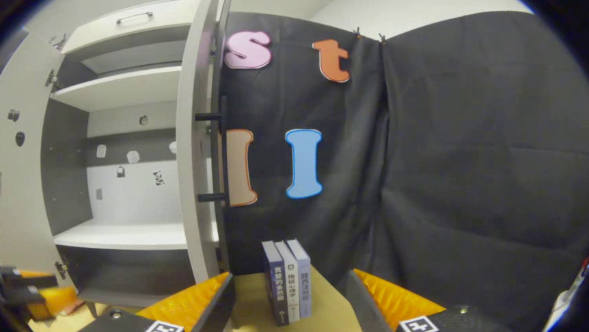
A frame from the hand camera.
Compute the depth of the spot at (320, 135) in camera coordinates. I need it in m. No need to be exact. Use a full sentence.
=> The spot at (320, 135) lies at roughly 0.85m from the camera.
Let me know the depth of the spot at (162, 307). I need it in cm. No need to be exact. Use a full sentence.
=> The spot at (162, 307) has a depth from the camera of 8cm.
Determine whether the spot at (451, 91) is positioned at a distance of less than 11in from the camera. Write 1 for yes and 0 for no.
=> 0
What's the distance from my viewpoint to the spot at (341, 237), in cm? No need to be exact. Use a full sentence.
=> In camera coordinates, the spot at (341, 237) has a depth of 89cm.
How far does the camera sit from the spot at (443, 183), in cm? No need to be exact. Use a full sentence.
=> From where the picture was taken, the spot at (443, 183) is about 68cm away.
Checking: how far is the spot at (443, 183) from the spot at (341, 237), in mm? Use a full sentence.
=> In the real scene, the spot at (443, 183) and the spot at (341, 237) are separated by 496mm, point to point.
